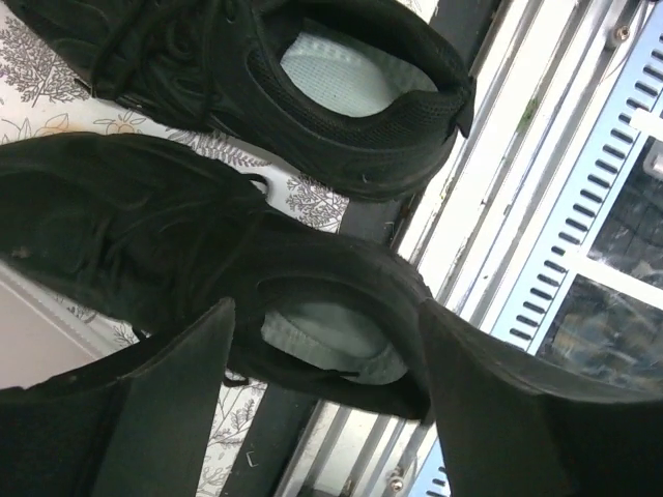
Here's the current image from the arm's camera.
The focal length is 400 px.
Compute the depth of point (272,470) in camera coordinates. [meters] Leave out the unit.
0.313
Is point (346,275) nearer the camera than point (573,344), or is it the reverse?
point (346,275)
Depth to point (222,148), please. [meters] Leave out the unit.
0.261
